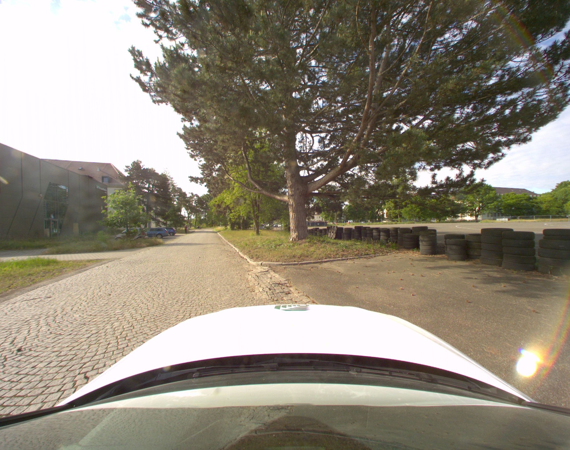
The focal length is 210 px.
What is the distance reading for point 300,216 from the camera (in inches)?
462

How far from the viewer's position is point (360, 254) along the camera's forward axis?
8952 mm

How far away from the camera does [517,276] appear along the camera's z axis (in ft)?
17.5

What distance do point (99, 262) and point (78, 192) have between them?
35947 mm

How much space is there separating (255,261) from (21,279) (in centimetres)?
737

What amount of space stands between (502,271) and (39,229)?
41.4 m

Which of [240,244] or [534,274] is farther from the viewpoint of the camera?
[240,244]

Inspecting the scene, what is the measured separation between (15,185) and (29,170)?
2920 mm

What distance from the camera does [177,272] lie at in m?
7.08

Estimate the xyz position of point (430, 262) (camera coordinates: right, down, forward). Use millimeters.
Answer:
(4772, 1299, 7189)

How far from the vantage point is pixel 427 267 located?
257 inches

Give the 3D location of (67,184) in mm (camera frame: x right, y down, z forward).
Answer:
(-32674, -5756, 31441)

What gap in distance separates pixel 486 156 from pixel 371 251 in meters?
5.83

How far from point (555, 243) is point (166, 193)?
215 ft

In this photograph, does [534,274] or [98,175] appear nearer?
[534,274]

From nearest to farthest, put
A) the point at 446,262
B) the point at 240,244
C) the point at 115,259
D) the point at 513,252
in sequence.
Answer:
the point at 513,252
the point at 446,262
the point at 115,259
the point at 240,244

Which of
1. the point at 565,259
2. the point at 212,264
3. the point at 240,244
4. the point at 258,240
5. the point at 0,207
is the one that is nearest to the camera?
the point at 565,259

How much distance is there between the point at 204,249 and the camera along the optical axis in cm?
1363

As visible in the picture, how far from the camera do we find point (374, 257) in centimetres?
855

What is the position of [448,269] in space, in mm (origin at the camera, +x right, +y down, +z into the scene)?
(4637, 1309, 6181)

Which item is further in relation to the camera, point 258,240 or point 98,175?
point 98,175

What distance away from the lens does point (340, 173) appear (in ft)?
34.5

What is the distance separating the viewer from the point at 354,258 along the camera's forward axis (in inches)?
333
